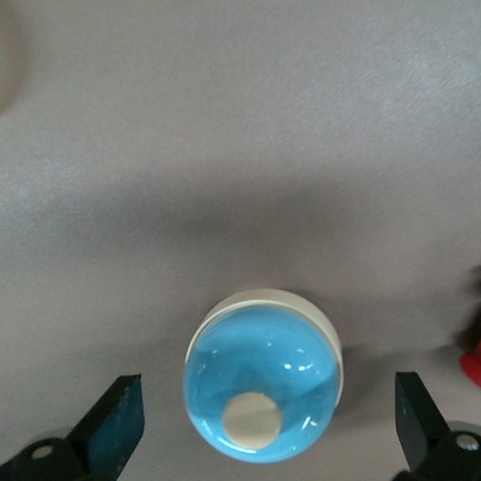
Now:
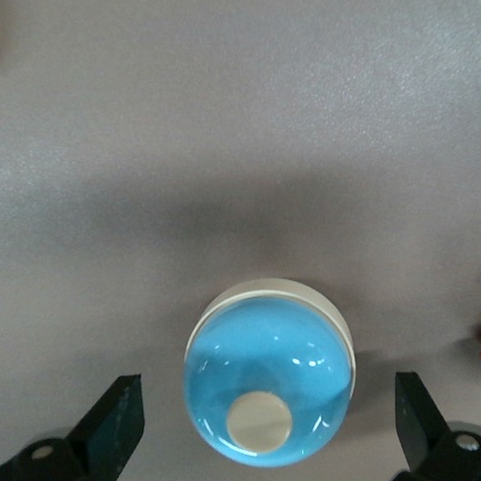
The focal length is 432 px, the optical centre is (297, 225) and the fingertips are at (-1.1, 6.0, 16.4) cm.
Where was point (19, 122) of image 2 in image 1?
[36, 146]
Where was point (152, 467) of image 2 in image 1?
[155, 464]
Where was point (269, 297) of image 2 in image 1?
[263, 306]
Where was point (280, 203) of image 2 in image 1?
[274, 220]
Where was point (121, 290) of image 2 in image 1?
[127, 299]
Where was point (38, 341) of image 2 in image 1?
[50, 346]
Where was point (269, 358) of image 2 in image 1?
[262, 362]
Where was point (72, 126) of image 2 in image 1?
[84, 149]
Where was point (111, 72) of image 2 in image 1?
[120, 100]
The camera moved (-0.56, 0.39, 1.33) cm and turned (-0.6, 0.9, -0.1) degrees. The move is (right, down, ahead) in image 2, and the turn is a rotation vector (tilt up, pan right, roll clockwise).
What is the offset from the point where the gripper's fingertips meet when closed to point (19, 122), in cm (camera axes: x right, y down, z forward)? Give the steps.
In image 1: (36, 146)
Lens distortion: small
Corrected for the turn = (36, 146) rotated by (0.6, -0.9, 0.1) degrees = (26, 140)
Parallax in y = 140 − 122 = 18 px
Pixels from centre = 140 − 225 = -85 px
Depth = (focal length × move down − pixels from centre × move ahead) / parallax = (432 × 0.39 − (-85) × 1.33) / 18 = (168.48 − (-113.05)) / 18 = 281.53 / 18 = 15.6 cm
Right of the camera ≈ -10.2 cm
Down from the camera ≈ -3.7 cm
From the fingertips = (right, down, depth) − fingertips = (-10.2, -3.7, 15.6) − (-1.1, 6.0, 16.4) = (-9.1, -9.7, -0.8) cm
Is that point where the fingertips would close? no
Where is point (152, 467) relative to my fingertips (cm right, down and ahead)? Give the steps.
In image 1: (155, 464)
Lens distortion: small
Corrected for the turn = (155, 464) rotated by (0.6, -0.9, 0.1) degrees = (148, 459)
Parallax in y = 459 − 467 = -8 px, too small to triangulate
Depth by eye ≈ 17.8 cm
Right of the camera = (x − centre x) × depth / focal length = (152 − 297) × 17.8 / 432 = -6.0 cm
Down from the camera = (y − centre y) × depth / focal length = (467 − 225) × 17.8 / 432 = 10.0 cm
From the fingertips = (right, down, depth) − fingertips = (-6.0, 10.0, 17.8) − (-1.1, 6.0, 16.4) = (-4.9, 4.0, 1.4) cm
Is that point where the fingertips would close? no
